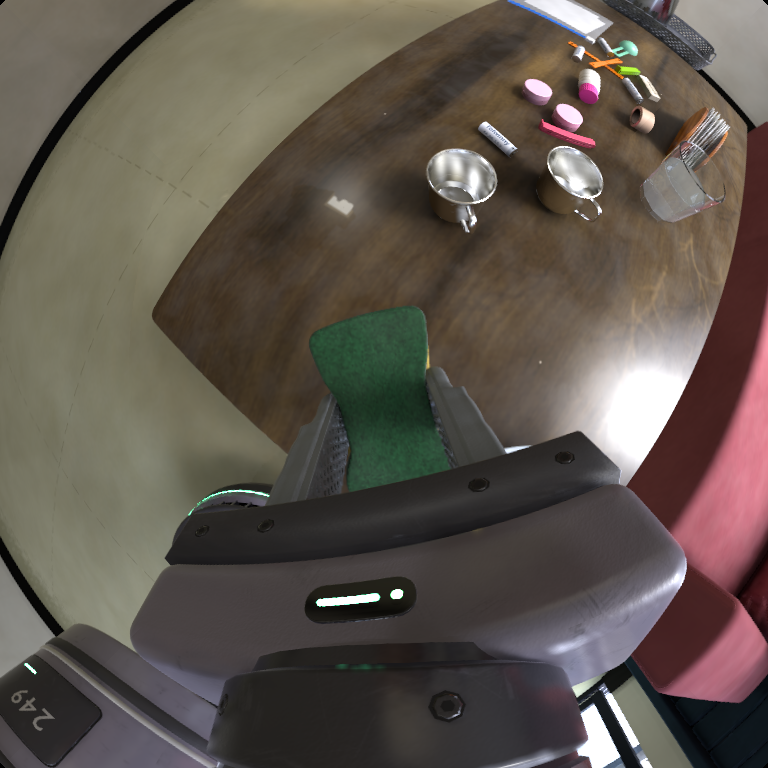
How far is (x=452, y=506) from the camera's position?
0.202 ft

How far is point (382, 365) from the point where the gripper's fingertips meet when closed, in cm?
2.6

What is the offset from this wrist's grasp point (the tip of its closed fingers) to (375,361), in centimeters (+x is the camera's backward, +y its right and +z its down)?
(1.9, -0.5, -2.0)

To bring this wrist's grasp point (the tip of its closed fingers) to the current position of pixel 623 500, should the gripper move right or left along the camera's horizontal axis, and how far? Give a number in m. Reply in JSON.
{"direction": "right", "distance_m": 0.043}

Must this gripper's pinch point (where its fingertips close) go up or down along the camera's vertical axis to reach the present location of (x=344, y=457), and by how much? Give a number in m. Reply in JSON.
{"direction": "down", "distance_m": 0.027}

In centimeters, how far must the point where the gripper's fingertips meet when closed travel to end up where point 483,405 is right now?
14.0

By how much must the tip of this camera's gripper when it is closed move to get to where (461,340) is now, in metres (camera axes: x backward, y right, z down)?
(-0.105, 0.070, -0.049)

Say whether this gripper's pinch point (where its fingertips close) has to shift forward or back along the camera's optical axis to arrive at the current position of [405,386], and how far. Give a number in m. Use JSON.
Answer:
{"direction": "back", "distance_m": 0.021}

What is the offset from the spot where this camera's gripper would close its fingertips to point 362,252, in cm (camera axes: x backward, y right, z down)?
(-10.9, -2.2, -13.5)

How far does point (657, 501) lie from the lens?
0.387 metres

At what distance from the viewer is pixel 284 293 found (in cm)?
30.1

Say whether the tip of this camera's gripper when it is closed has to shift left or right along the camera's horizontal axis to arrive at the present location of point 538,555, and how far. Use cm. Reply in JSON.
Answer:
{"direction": "right", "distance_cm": 2.4}

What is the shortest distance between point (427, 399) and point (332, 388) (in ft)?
0.161

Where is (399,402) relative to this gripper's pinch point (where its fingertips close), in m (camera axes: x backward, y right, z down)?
(0.019, 0.007, 0.001)

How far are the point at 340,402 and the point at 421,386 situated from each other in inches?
1.67

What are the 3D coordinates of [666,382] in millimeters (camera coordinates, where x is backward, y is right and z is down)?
(-274, 323, -2)

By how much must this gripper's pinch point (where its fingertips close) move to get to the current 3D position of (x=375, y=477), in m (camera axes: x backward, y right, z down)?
(0.016, -0.006, 0.041)

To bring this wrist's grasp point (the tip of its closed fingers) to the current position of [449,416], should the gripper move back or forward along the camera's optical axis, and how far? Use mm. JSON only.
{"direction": "back", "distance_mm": 66}

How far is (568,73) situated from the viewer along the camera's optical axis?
260 millimetres

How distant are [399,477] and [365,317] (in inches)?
3.41
